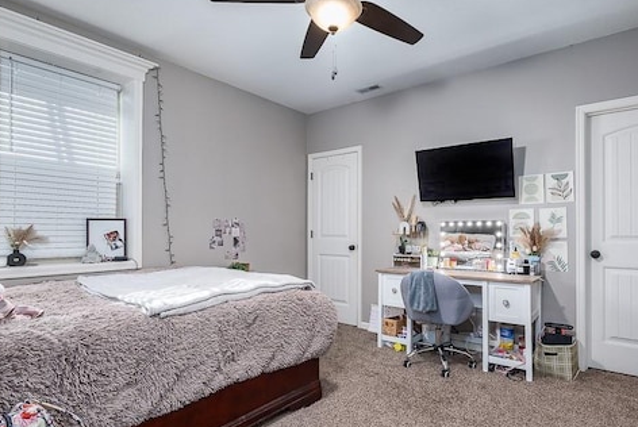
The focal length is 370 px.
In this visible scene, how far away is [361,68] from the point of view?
3.42 metres

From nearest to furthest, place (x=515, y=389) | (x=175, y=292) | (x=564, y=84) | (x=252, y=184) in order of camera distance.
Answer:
(x=175, y=292), (x=515, y=389), (x=564, y=84), (x=252, y=184)

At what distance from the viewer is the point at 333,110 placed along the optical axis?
454cm

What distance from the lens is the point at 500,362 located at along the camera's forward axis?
271cm

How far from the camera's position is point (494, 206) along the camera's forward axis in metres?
3.25

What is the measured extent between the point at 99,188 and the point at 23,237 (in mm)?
621

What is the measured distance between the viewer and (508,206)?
3159 millimetres

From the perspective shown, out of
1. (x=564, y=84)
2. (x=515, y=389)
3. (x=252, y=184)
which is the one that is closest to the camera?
(x=515, y=389)

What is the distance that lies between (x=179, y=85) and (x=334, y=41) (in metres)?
1.49

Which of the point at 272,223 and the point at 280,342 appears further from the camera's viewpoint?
the point at 272,223

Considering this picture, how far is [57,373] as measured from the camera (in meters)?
1.38

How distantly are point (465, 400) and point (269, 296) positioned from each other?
4.67ft

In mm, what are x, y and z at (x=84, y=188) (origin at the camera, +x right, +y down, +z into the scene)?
(-1796, -188, 3052)

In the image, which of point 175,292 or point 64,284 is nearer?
point 175,292

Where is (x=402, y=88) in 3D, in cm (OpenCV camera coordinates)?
(89, -131, 391)

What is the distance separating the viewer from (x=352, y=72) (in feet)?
11.5

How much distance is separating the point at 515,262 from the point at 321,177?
97.3 inches

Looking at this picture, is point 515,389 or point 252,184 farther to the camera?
point 252,184

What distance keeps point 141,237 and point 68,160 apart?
76 centimetres

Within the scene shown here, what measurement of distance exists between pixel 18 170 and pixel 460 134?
3.52 metres

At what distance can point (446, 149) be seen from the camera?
343cm

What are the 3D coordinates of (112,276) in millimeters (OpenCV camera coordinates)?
(-1409, 440, 2690)

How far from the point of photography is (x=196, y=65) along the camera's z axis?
3.51m
